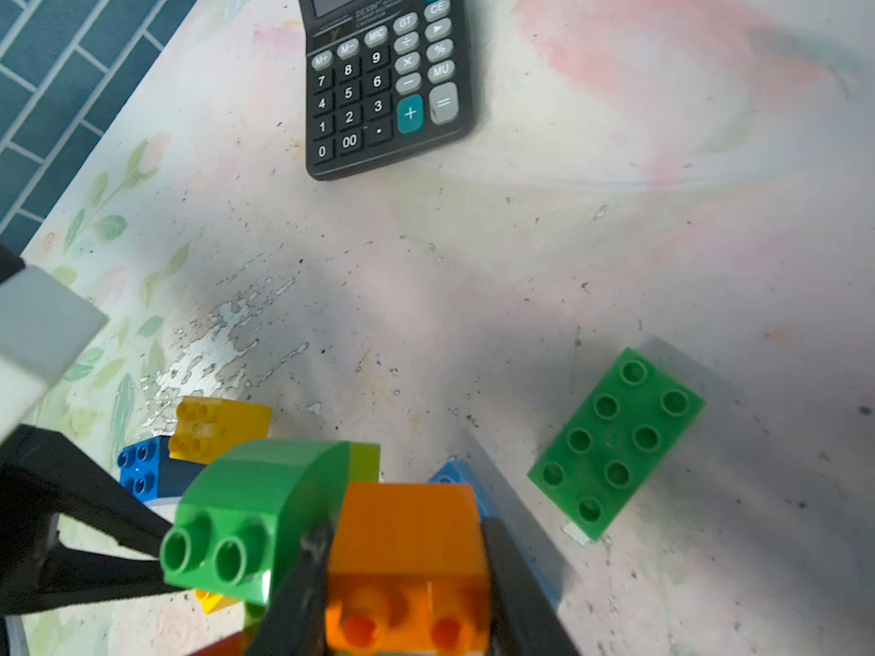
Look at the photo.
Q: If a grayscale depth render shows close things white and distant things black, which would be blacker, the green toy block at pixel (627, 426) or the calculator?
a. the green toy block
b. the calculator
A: b.
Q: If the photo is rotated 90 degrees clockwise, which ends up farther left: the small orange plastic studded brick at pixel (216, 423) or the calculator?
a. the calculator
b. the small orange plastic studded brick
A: b.
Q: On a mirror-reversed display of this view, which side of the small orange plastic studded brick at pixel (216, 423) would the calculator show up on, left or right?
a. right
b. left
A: b.
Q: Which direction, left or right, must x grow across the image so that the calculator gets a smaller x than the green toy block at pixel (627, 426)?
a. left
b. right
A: b.
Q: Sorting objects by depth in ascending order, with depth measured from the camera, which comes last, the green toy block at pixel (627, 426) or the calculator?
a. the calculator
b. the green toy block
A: a.
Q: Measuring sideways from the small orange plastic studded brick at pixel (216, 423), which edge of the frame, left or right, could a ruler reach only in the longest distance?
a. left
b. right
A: b.
